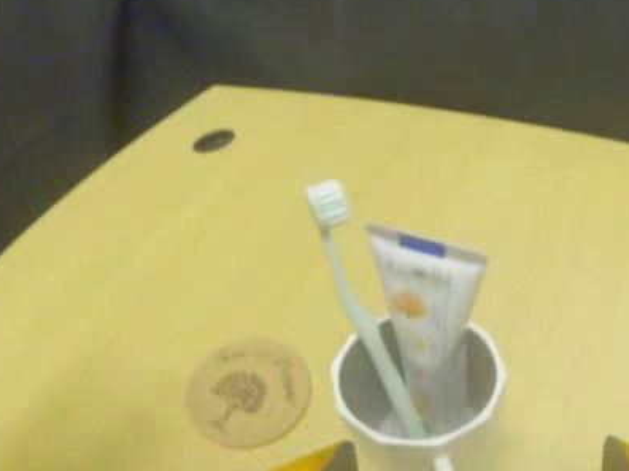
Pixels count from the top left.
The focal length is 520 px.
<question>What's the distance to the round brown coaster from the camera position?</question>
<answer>322 mm</answer>
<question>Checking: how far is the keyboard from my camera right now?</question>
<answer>This photo doesn't show any keyboard.</answer>
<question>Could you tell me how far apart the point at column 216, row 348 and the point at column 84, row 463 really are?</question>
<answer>145 mm</answer>
